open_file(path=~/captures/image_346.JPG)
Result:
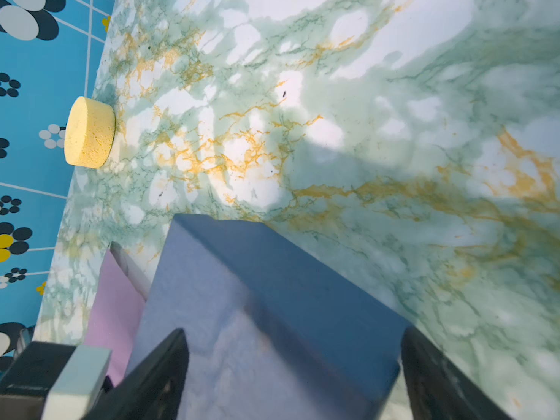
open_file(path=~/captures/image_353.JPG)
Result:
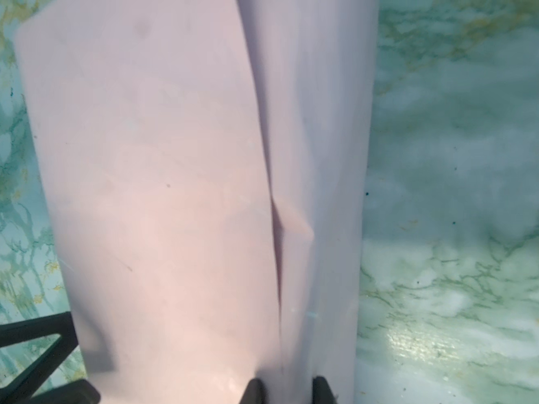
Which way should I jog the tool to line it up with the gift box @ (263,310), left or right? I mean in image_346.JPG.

left

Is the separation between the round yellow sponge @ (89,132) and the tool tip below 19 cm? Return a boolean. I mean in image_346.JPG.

false

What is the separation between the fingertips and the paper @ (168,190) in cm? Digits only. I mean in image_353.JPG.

8

